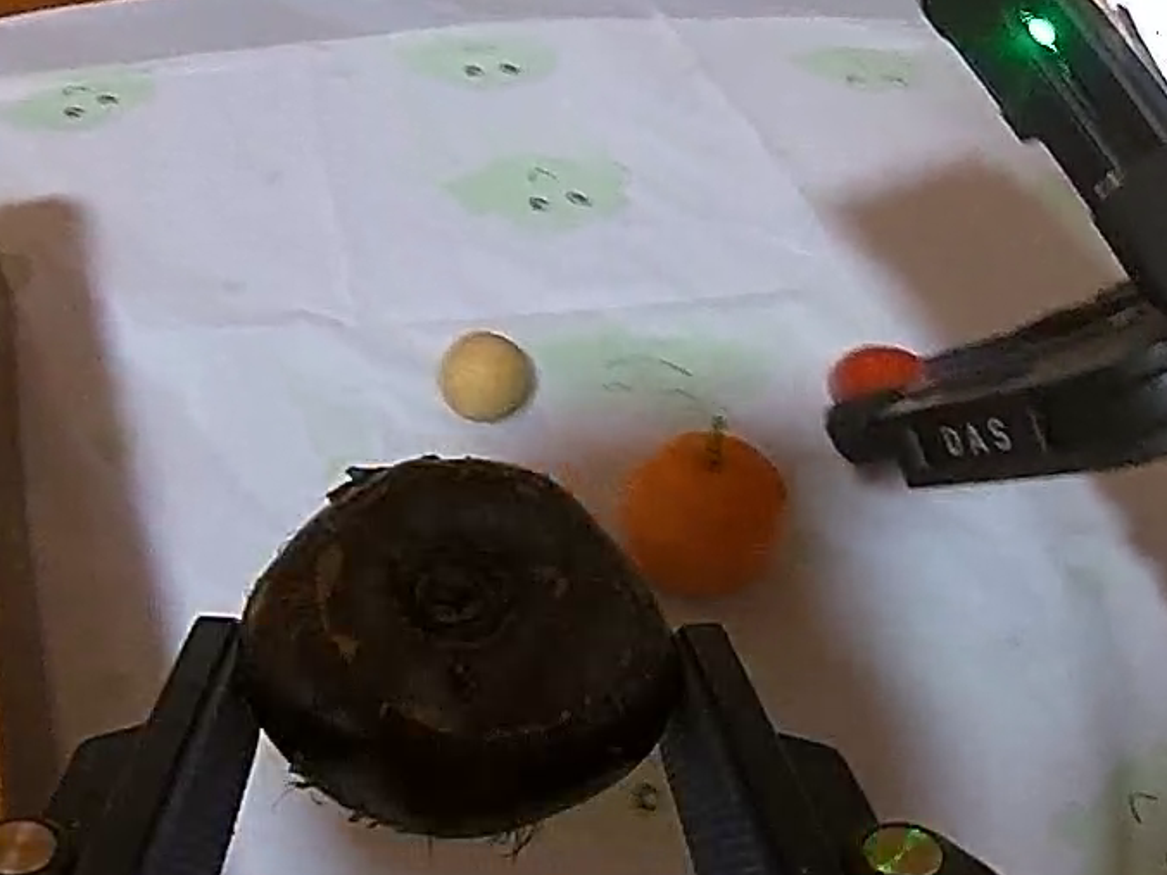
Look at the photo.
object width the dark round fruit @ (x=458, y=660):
42 millimetres.
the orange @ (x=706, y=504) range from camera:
236 millimetres.
